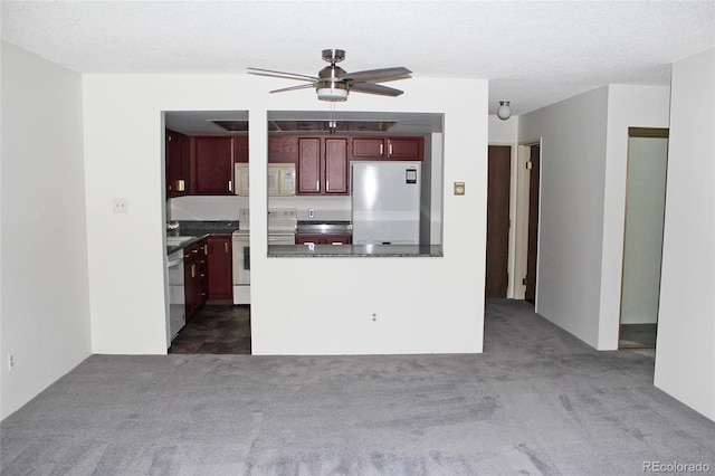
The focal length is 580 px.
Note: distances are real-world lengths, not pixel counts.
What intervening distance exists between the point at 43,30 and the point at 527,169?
5.28 m

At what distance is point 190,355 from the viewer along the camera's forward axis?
4.75 metres

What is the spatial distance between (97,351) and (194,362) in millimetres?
852

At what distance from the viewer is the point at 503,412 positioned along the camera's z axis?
359 cm

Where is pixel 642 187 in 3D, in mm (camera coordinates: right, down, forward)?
(2583, -460, 5219)

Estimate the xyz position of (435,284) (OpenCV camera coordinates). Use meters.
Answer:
(0.64, 0.38, 4.76)

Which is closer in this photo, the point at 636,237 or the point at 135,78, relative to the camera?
the point at 135,78

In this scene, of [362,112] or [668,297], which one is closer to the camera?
[668,297]

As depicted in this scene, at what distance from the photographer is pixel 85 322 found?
457 centimetres

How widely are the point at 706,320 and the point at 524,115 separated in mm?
3648

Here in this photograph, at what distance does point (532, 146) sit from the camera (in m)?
6.76

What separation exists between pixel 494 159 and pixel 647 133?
2.21 meters

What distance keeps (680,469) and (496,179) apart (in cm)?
449

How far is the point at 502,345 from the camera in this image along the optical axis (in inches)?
200

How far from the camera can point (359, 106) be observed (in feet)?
15.3

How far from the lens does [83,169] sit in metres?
4.53

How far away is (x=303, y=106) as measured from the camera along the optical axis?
4.60 m

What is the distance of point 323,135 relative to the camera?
22.8ft

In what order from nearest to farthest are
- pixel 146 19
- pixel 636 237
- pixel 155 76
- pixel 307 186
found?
pixel 146 19, pixel 155 76, pixel 636 237, pixel 307 186

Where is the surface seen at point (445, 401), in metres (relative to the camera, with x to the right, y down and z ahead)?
(0.57, 1.07, 3.76)

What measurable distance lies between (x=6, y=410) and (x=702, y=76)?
4.71 metres

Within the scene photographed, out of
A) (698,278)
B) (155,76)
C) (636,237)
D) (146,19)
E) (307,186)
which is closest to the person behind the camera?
(146,19)

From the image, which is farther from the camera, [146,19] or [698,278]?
[698,278]
